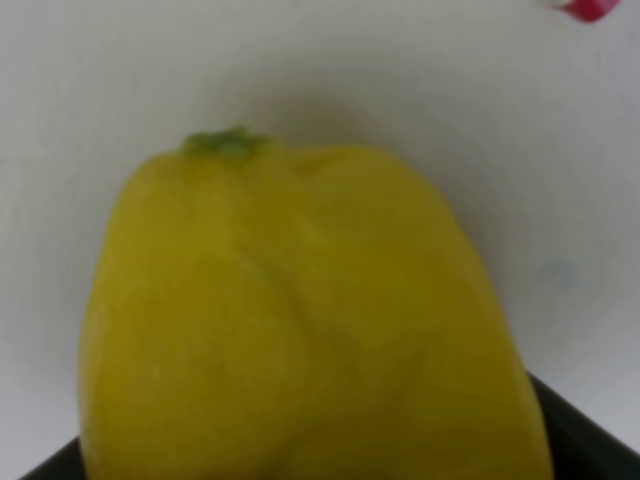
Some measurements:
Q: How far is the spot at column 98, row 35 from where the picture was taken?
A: 9.8 centimetres
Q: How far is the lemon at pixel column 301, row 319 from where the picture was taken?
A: 7.5 centimetres
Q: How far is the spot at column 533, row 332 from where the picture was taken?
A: 12.8 centimetres
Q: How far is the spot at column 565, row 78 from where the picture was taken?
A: 10.4 centimetres
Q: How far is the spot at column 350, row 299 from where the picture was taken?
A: 7.7 centimetres
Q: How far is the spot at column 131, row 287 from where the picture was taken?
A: 8.0 centimetres
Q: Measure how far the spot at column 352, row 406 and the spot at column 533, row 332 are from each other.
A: 6.8 centimetres
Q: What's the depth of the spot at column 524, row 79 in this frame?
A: 10.4 centimetres
